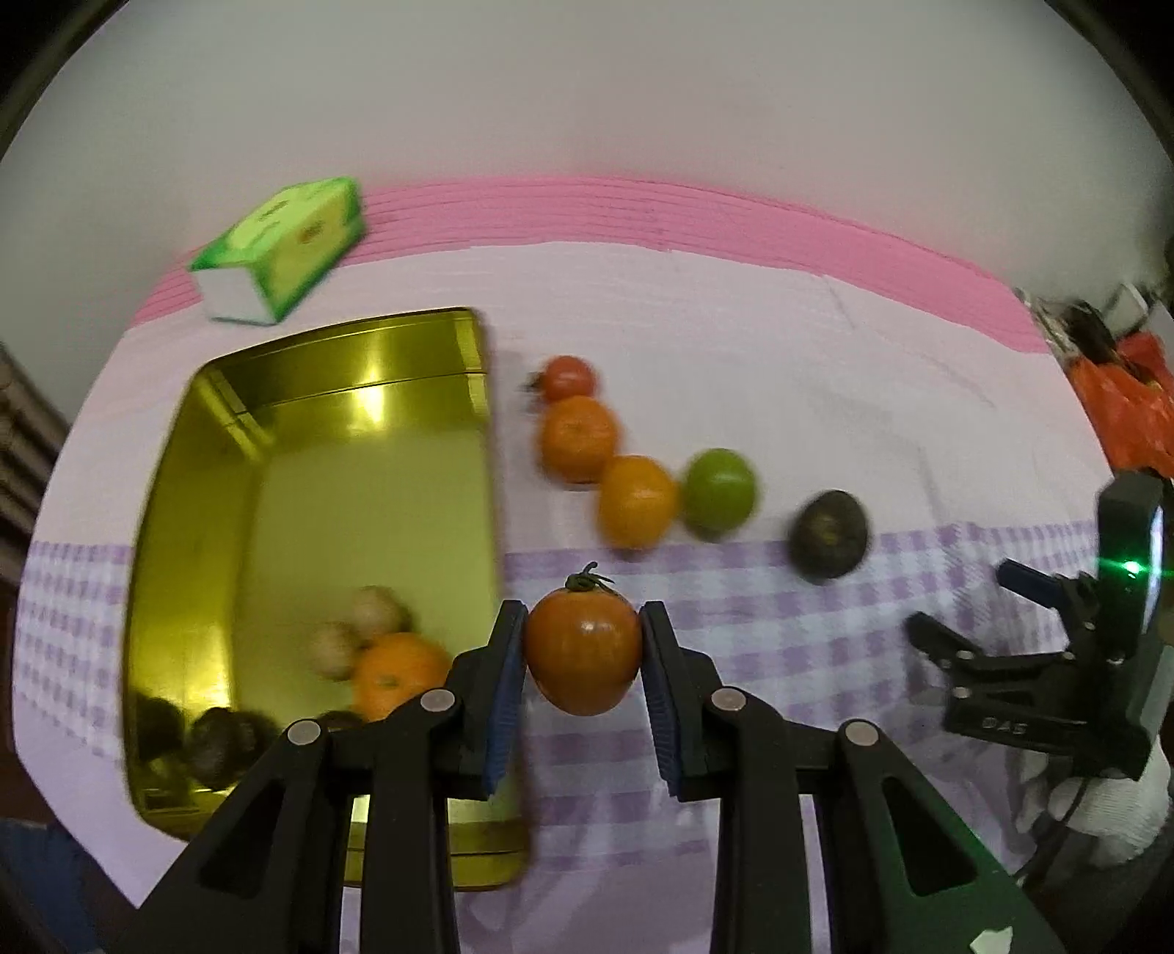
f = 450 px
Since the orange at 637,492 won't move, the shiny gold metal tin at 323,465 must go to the right in the image to meet it.
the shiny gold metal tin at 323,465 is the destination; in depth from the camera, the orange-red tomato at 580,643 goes farther
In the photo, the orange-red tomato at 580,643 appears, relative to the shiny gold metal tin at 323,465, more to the right.
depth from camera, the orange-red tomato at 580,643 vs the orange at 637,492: closer
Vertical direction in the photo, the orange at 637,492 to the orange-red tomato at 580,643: down.
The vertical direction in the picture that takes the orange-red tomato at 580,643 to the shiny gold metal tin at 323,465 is up.
